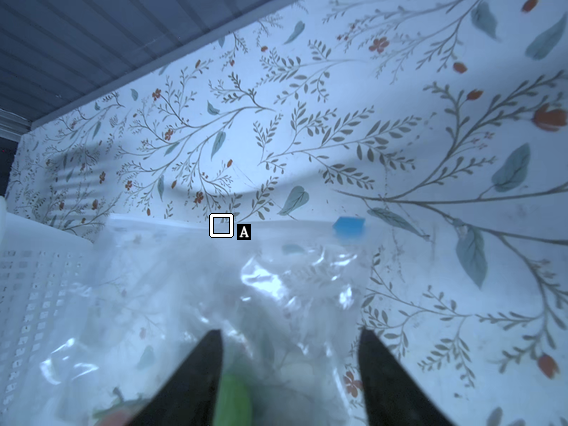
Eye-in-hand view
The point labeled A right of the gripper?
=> no
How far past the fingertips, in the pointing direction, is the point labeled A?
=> approx. 147 mm
